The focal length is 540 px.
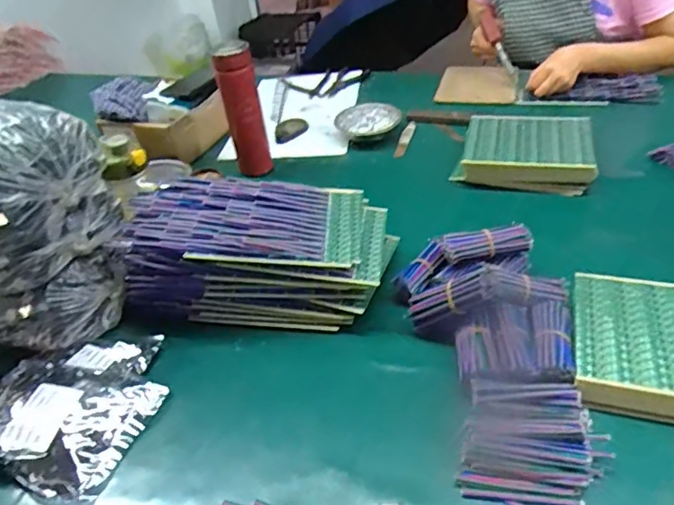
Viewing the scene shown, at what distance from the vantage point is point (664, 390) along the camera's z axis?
1.638ft

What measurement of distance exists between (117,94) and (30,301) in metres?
0.539

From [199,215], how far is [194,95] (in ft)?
1.495

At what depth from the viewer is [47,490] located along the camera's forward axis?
0.499 metres

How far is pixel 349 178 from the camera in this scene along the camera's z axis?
0.956m

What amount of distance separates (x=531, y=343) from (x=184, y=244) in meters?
0.403

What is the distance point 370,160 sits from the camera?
0.966 meters

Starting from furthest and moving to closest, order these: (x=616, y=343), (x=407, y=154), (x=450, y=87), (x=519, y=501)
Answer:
(x=450, y=87) → (x=407, y=154) → (x=616, y=343) → (x=519, y=501)

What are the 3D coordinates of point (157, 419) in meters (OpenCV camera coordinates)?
(-0.188, 0.175, 0.561)

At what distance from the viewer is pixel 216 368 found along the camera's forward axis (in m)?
0.610

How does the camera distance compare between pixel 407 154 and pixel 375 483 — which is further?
pixel 407 154

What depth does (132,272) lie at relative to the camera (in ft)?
2.215

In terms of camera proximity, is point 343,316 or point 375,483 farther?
point 343,316

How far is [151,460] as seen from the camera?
51.9cm

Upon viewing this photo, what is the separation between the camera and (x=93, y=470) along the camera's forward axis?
51.3 cm

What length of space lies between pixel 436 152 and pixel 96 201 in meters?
0.564

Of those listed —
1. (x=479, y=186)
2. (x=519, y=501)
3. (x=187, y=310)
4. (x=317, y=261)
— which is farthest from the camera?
(x=479, y=186)

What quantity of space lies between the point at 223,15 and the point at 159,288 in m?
1.872

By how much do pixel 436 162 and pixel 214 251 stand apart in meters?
0.465

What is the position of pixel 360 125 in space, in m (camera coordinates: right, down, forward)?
(0.045, -0.239, 1.010)

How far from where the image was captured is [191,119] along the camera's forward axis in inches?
38.09

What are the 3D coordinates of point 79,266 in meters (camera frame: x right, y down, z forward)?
(-0.311, 0.017, 0.648)

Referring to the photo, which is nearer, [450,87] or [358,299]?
[358,299]
